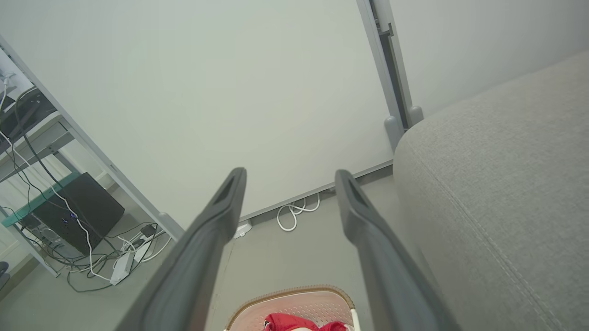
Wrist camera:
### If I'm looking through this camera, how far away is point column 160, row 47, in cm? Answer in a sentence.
Point column 160, row 47 sits 61.4 centimetres from the camera.

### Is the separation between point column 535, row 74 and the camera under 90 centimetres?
yep

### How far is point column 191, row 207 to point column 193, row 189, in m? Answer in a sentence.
Point column 193, row 189 lies at a distance from point column 191, row 207 of about 0.098 metres.

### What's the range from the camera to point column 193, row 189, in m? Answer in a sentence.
The camera is separated from point column 193, row 189 by 0.862 metres.

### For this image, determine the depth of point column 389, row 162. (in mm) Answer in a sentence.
Relative to the camera, point column 389, row 162 sits at a depth of 808 millimetres.

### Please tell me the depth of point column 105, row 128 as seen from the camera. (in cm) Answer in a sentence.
Relative to the camera, point column 105, row 128 sits at a depth of 73.4 centimetres.

